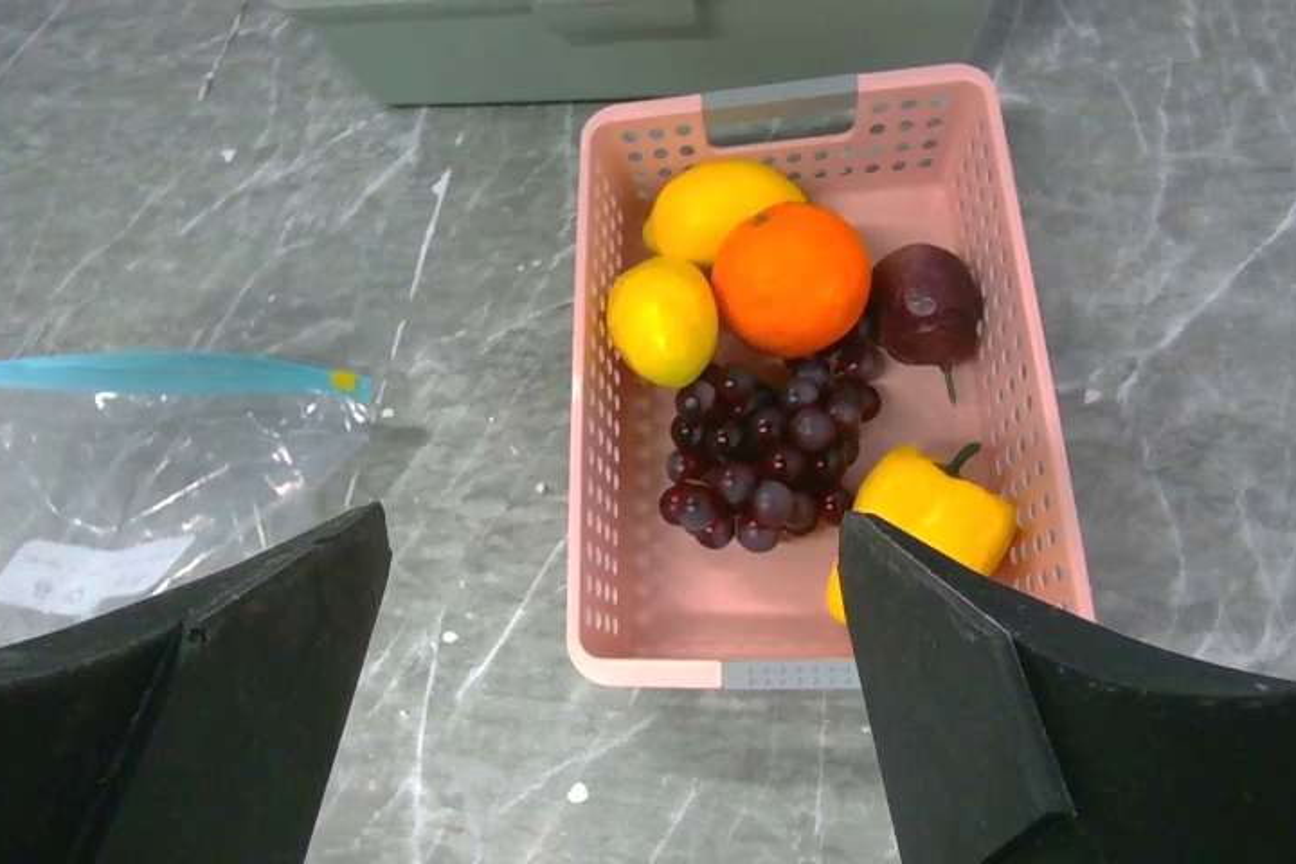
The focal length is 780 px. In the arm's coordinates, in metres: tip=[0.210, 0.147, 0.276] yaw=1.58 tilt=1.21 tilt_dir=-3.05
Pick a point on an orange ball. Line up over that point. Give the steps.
Orange ball: at (791, 278)
Going straight down, the gripper lands at: (735, 634)
Error right in the image ≈ 0.038 m
Error up in the image ≈ 0.151 m
Image right, in the arm's axes = (cos(yaw), sin(yaw)) = (cos(1.58), sin(1.58)) = (-0.009, 1.000)
Image up, in the arm's axes = (-sin(yaw), cos(yaw)) = (-1.000, -0.009)
Move = error right × image right + error up × image up = 0.038 × (-0.009, 1.000) + 0.151 × (-1.000, -0.009) = (-0.151, 0.037) m
New position = tip + move = (0.210, 0.147) + (-0.151, 0.037) = (0.059, 0.184) m
Length of the move = √((-0.151)² + 0.037²) = 0.155 m
Lined up to begin with (within 0.02 m)? 0.155 ≥ 0.02, so no
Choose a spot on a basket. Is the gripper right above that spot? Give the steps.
Basket: at (603, 450)
Going straight down, the gripper lands at: (735, 634)
Error right in the image ≈ -0.059 m
Error up in the image ≈ 0.087 m
Image right, in the arm's axes = (cos(yaw), sin(yaw)) = (cos(1.58), sin(1.58)) = (-0.009, 1.000)
Image up, in the arm's axes = (-sin(yaw), cos(yaw)) = (-1.000, -0.009)
Move = error right × image right + error up × image up = -0.059 × (-0.009, 1.000) + 0.087 × (-1.000, -0.009) = (-0.086, -0.060) m
New position = tip + move = (0.210, 0.147) + (-0.086, -0.060) = (0.124, 0.087) m
Length of the move = √((-0.086)² + (-0.060)²) = 0.105 m
Lined up (within 0.02 m)? 0.105 ≥ 0.02, so no
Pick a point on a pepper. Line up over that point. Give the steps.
Pepper: at (929, 513)
Going straight down, the gripper lands at: (735, 634)
Error right in the image ≈ 0.090 m
Error up in the image ≈ 0.043 m
Image right, in the arm's axes = (cos(yaw), sin(yaw)) = (cos(1.58), sin(1.58)) = (-0.009, 1.000)
Image up, in the arm's axes = (-sin(yaw), cos(yaw)) = (-1.000, -0.009)
Move = error right × image right + error up × image up = 0.090 × (-0.009, 1.000) + 0.043 × (-1.000, -0.009) = (-0.044, 0.090) m
New position = tip + move = (0.210, 0.147) + (-0.044, 0.090) = (0.166, 0.237) m
Length of the move = √((-0.044)² + 0.090²) = 0.100 m
Lined up to begin with (within 0.02 m)? 0.100 ≥ 0.02, so no
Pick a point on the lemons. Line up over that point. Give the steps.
Lemons: at (663, 317)
Going straight down, the gripper lands at: (735, 634)
Error right in the image ≈ -0.019 m
Error up in the image ≈ 0.131 m
Image right, in the arm's axes = (cos(yaw), sin(yaw)) = (cos(1.58), sin(1.58)) = (-0.009, 1.000)
Image up, in the arm's axes = (-sin(yaw), cos(yaw)) = (-1.000, -0.009)
Move = error right × image right + error up × image up = -0.019 × (-0.009, 1.000) + 0.131 × (-1.000, -0.009) = (-0.131, -0.020) m
New position = tip + move = (0.210, 0.147) + (-0.131, -0.020) = (0.079, 0.127) m
Length of the move = √((-0.131)² + (-0.020)²) = 0.133 m
Lined up to begin with (within 0.02 m)? 0.133 ≥ 0.02, so no
